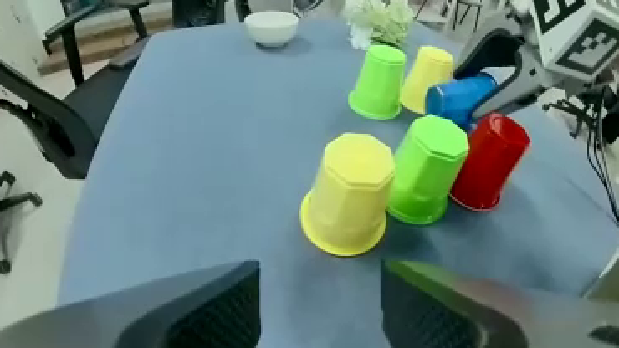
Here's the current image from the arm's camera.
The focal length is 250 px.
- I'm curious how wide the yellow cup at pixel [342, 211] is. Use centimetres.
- 5.1 cm
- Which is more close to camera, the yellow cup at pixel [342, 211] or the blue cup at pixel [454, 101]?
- the yellow cup
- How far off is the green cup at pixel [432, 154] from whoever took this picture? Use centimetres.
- 17.9 cm
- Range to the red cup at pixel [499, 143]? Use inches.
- 7.7 in
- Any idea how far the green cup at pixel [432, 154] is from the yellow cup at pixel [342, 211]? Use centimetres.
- 8.0 cm
